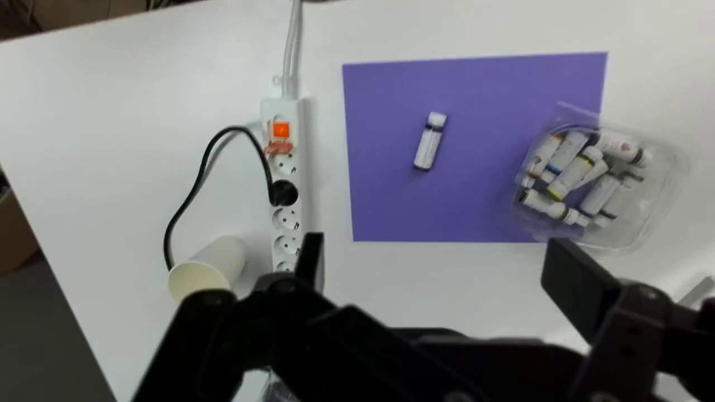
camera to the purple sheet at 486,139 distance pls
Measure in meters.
The camera is separated from the purple sheet at 486,139 by 0.548 meters.

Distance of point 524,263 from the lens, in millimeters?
Measured from the camera, point 524,263 is 608 millimeters away.

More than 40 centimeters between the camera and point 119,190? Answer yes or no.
Yes

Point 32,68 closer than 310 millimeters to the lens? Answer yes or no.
No

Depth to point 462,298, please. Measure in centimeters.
Looking through the camera, point 462,298 is about 63.9 centimeters away.

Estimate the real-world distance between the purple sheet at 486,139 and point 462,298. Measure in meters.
Measured point to point, the purple sheet at 486,139 and point 462,298 are 0.252 meters apart.

